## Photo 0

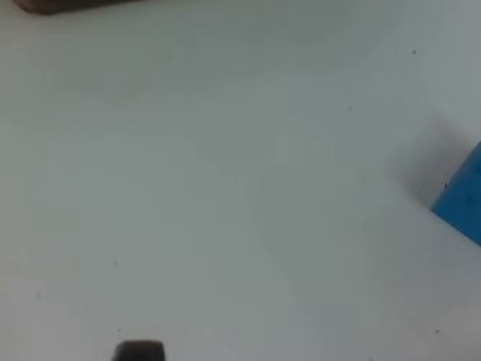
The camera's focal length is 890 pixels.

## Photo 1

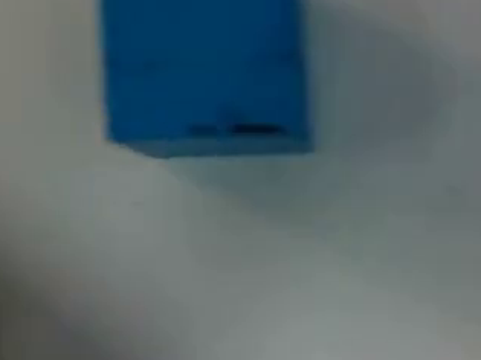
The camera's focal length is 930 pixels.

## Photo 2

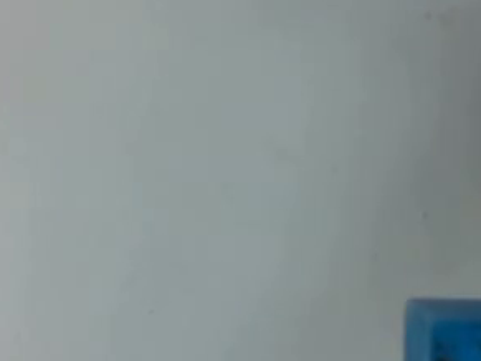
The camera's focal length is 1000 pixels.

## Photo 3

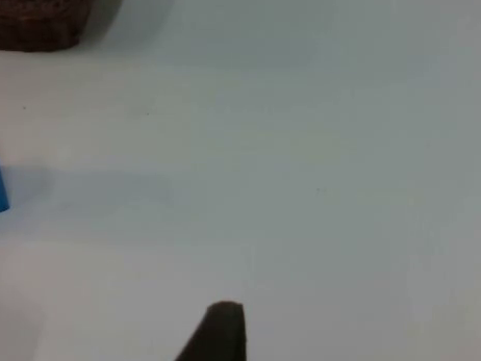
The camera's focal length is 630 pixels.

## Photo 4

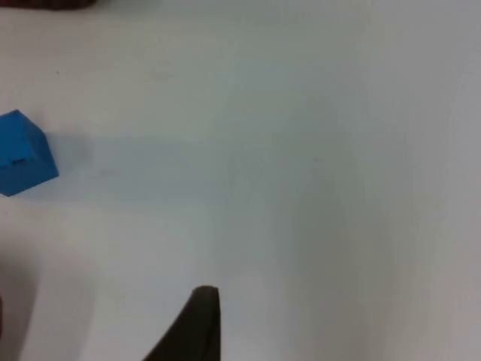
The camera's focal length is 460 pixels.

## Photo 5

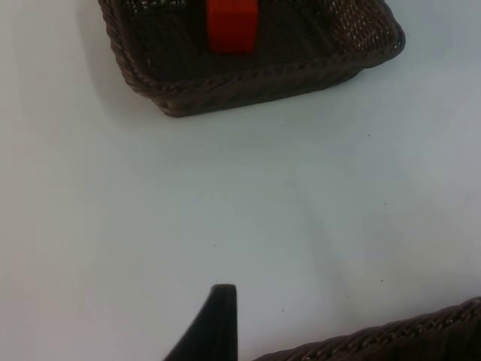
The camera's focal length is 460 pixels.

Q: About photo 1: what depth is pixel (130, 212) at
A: Roughly 0.276 m.
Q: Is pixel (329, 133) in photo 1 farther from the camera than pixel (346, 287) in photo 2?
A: Nope.
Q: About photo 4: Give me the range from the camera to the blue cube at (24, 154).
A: Roughly 0.372 m.
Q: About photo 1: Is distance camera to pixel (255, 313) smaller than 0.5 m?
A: Yep.
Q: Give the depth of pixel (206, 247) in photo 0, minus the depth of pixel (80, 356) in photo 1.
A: 0.154 m.
